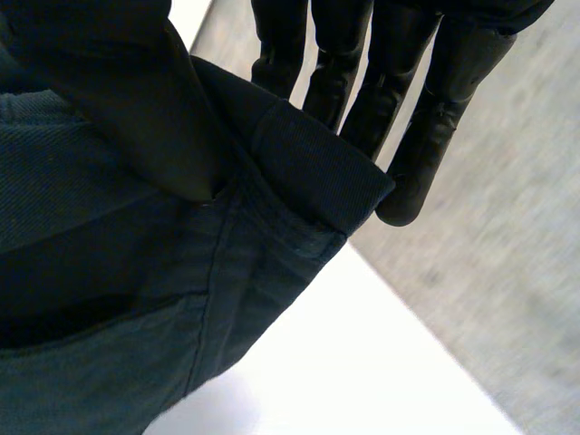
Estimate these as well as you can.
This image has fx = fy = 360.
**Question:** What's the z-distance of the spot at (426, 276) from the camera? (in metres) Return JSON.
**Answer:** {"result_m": 0.595}

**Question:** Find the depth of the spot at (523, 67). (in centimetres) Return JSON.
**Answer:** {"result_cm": 50.0}

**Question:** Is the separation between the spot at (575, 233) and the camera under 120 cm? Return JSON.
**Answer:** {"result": true}

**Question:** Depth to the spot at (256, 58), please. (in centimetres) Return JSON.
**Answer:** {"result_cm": 79.7}

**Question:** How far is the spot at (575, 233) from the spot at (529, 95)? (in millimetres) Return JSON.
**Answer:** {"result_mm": 199}

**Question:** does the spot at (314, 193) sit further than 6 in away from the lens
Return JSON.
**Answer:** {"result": false}

